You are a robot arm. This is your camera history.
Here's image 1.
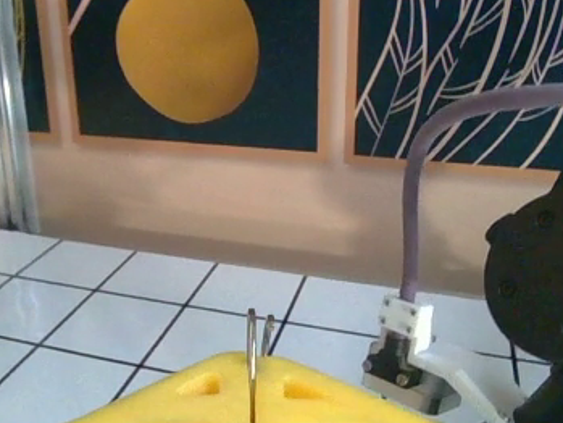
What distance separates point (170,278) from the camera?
Approximately 683 millimetres.

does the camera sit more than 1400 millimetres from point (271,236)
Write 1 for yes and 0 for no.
0

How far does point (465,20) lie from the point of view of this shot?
Approximately 641 millimetres.

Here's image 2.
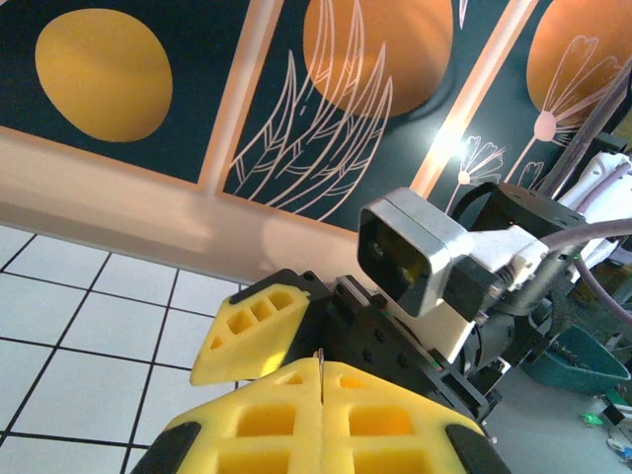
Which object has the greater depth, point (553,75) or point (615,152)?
Point (553,75).

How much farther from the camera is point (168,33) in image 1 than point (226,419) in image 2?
654 millimetres.

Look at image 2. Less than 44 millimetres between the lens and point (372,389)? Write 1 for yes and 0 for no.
0

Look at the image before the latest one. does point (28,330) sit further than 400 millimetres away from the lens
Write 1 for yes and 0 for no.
1

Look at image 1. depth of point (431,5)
Approximately 643 millimetres.

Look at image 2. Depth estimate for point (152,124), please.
Approximately 586 millimetres.

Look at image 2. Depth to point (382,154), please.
Approximately 663 millimetres.

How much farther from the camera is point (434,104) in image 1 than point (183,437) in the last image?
620 millimetres.

